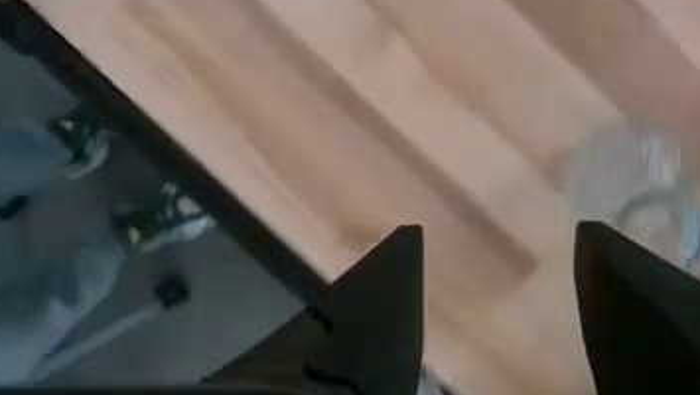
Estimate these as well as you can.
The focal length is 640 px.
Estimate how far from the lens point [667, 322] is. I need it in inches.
2.7 inches
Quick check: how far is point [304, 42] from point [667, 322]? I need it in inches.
11.8 inches
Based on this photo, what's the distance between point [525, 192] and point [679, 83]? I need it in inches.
3.8 inches
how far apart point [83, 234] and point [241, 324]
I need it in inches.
15.3 inches
